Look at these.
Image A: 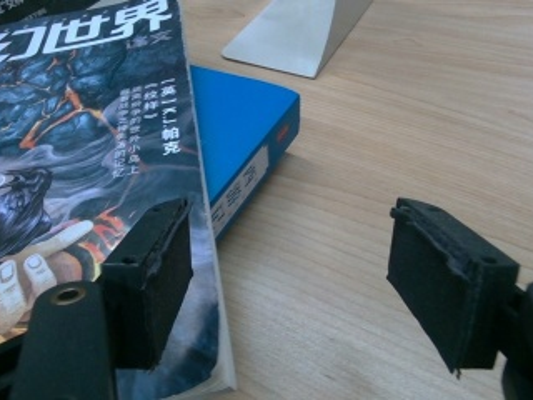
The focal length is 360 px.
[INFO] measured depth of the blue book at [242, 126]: 17.4 cm
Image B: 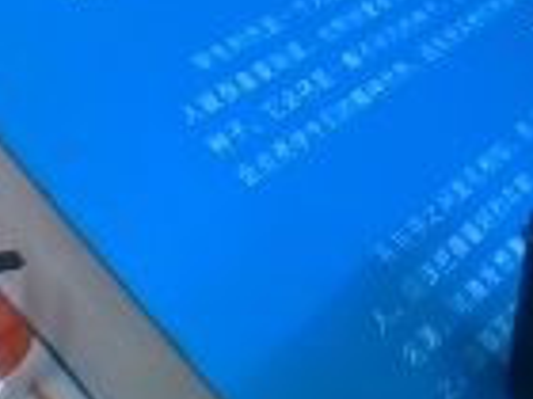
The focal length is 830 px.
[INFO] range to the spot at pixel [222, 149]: 10.9 cm
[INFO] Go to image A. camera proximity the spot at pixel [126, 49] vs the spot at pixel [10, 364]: The spot at pixel [10, 364]
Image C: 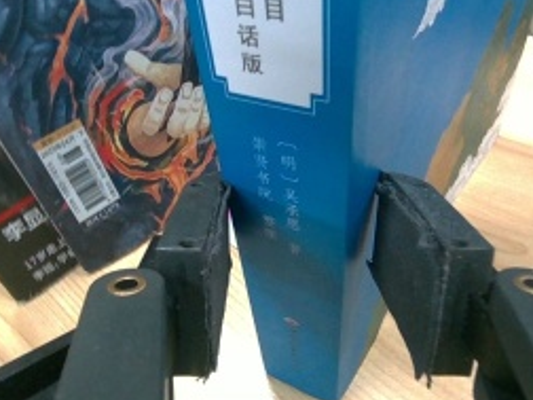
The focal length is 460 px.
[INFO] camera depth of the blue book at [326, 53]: 6.0 cm
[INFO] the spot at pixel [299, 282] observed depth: 9.7 cm
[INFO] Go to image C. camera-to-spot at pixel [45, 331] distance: 18.7 cm
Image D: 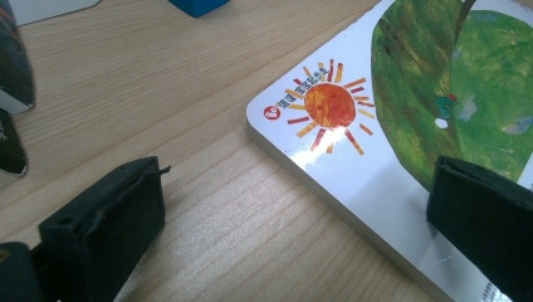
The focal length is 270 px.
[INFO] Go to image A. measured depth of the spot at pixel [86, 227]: 12.0 cm
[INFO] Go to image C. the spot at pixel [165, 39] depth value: 18.7 cm
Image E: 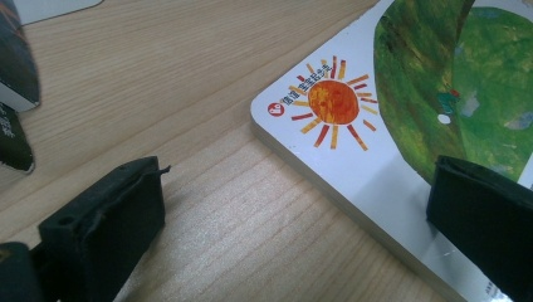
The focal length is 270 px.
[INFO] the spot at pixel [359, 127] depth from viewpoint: 11.2 cm
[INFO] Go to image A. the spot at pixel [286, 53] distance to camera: 28.1 cm
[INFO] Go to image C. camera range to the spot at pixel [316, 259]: 8.9 cm
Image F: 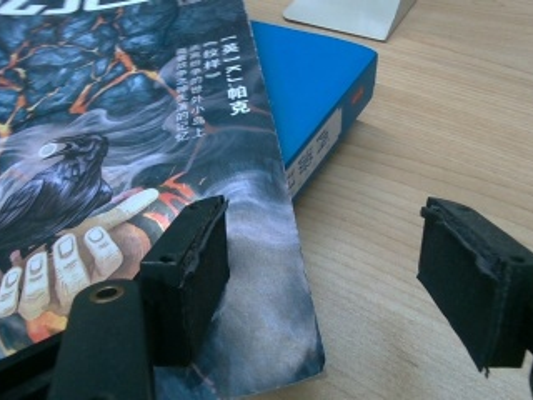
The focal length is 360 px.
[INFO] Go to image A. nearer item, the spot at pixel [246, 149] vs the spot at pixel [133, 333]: The spot at pixel [133, 333]
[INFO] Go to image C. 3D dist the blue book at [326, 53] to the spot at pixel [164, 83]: 14.6 cm
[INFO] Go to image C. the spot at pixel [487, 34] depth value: 14.5 cm
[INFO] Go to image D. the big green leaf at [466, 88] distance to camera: 12.8 cm
